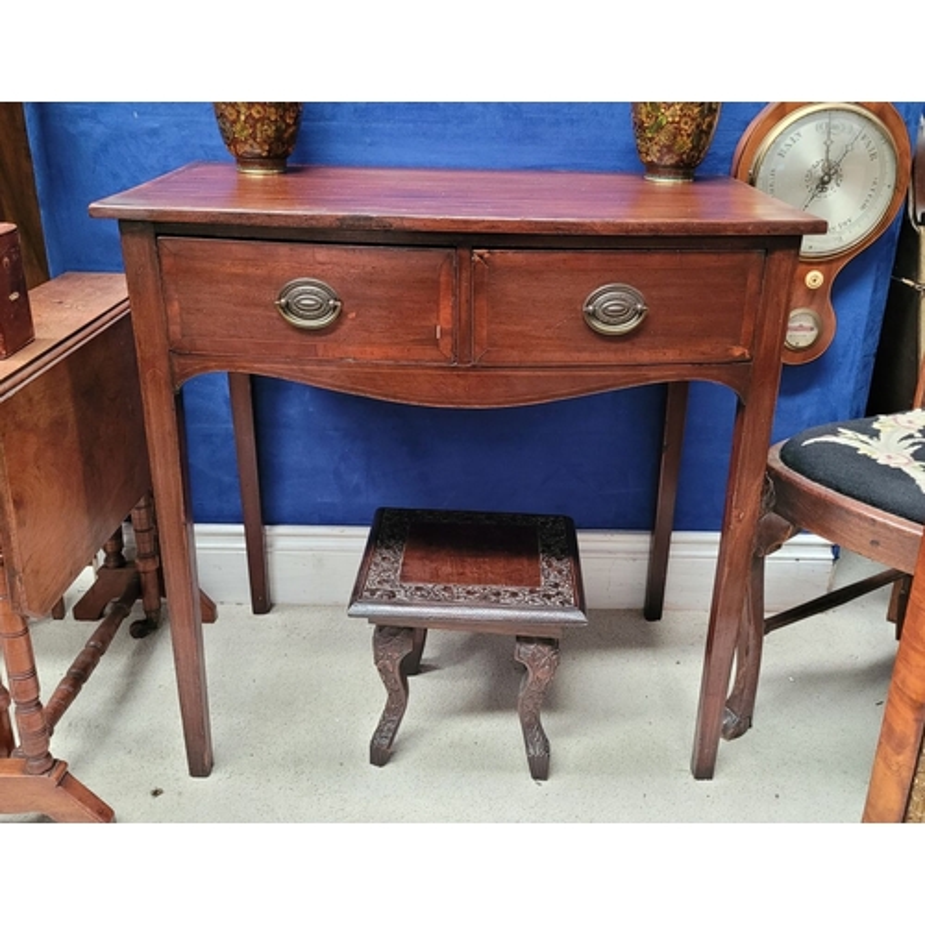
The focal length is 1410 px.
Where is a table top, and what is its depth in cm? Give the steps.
Location: (456, 202)
Endpoints: (95, 202), (822, 224)
Size in the image = √((822 − 95)² + (224 − 202)²) = 727 px
Real size ≈ 88.7 cm
Depth = focal length × real size ÷ size in the image = 1410 × 88.7 ÷ 727 = 172.0 cm
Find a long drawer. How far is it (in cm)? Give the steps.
Location: (311, 300)
Endpoints: (163, 289), (456, 308)
Size in the image = √((456 − 163)² + (308 − 289)²) = 294 px
Real size ≈ 35.1 cm
Depth = focal length × real size ÷ size in the image = 1410 × 35.1 ÷ 294 = 168.3 cm
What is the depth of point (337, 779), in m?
1.984
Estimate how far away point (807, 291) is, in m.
2.155
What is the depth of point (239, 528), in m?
2.358
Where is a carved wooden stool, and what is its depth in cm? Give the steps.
Location: (468, 600)
Endpoints: (350, 600), (583, 602)
Size in the image = √((583 − 350)² + (602 − 600)²) = 233 px
Real size ≈ 32.5 cm
Depth = focal length × real size ÷ size in the image = 1410 × 32.5 ÷ 233 = 196.7 cm
